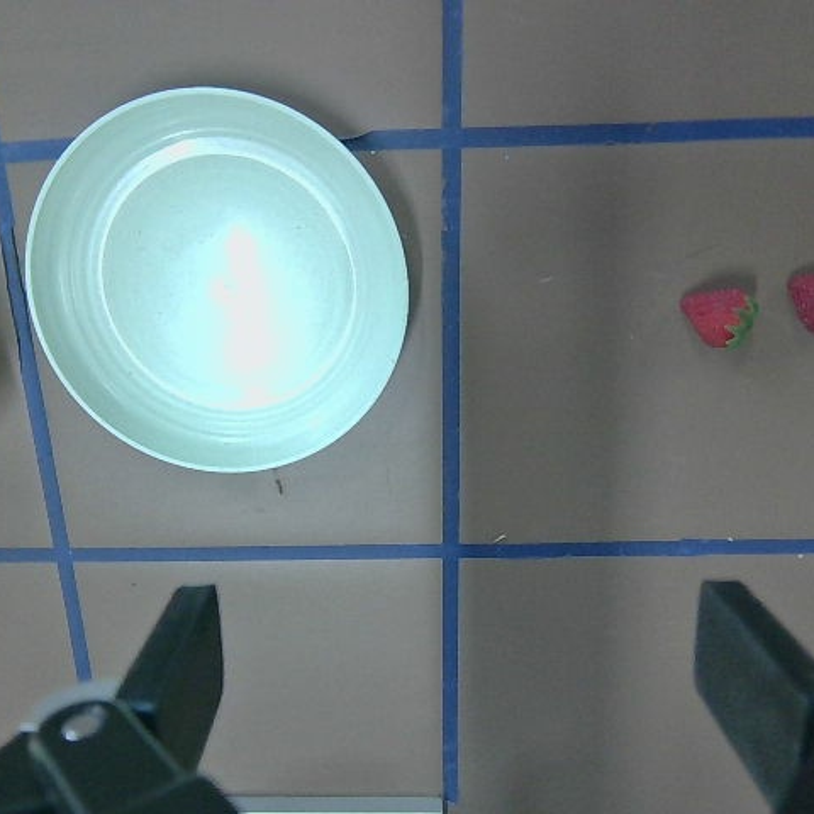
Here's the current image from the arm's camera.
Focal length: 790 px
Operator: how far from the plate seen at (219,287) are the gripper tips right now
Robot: 30.3 cm.
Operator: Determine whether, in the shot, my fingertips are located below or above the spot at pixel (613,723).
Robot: Above.
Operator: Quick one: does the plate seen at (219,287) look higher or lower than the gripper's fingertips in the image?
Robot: Higher.
